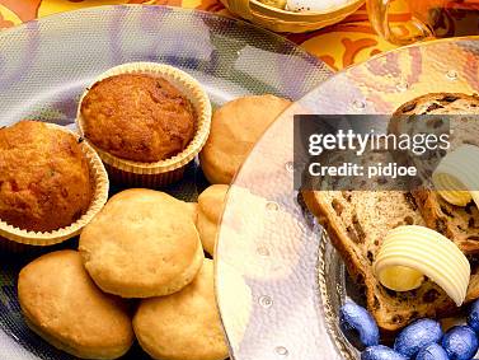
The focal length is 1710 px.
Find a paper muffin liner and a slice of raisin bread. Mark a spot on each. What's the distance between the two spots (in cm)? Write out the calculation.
Paper muffin liner: at (167, 164), depth ≈ 99.7 cm
Slice of raisin bread: at (366, 237), depth ≈ 94.2 cm
Gap in the image plane ≈ 12.0 cm
Depth gap = 99.7 - 94.2 = 5.5 cm
Straight-line distance = √(gap in the image plane² + depth gap²) = √(12.0² + 5.5²) = 13.2 cm
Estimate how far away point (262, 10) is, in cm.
106.0
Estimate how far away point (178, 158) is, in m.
1.001
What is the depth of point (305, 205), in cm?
94.4
